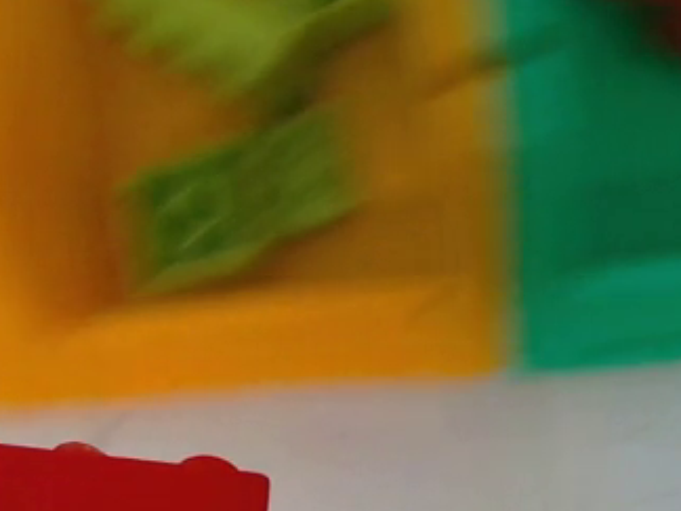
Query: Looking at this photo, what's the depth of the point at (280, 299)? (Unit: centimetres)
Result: 19.7
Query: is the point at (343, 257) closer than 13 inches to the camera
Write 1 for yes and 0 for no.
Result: 1
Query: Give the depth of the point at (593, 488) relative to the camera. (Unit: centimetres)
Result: 22.0
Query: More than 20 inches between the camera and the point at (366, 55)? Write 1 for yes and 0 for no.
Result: 0
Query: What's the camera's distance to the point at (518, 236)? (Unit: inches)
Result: 6.8
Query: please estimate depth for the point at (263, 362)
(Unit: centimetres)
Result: 20.5
